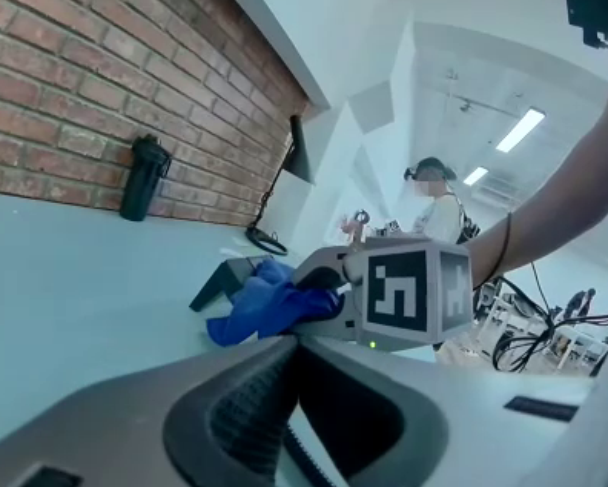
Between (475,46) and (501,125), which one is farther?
(501,125)

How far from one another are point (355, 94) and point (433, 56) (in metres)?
2.604

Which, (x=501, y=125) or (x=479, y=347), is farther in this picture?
(x=479, y=347)

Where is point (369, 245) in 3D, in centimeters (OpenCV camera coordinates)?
(5.2, 0.2, 18.0)

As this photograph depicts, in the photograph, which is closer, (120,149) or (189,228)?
(120,149)

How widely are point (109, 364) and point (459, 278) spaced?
0.301m

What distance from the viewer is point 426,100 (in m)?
3.259

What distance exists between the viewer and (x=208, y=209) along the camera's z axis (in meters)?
0.787

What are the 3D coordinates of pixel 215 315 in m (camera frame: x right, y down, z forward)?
(-0.131, 0.110, 0.331)

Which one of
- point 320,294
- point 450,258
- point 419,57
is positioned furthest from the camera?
point 419,57

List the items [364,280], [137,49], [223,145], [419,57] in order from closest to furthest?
[364,280] < [137,49] < [223,145] < [419,57]

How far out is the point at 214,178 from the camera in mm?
749

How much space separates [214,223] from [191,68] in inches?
20.70

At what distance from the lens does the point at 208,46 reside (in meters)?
0.489

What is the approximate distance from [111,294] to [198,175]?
21.03 inches

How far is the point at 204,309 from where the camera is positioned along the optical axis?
325mm

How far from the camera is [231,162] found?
0.785 meters

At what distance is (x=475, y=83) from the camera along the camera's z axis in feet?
7.811

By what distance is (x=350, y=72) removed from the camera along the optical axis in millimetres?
957

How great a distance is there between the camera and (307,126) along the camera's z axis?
3.343ft

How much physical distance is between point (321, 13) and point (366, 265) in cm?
95.5

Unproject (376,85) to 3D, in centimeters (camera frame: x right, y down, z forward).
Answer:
(35.2, -74.4, 92.5)

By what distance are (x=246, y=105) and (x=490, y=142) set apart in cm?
495.7
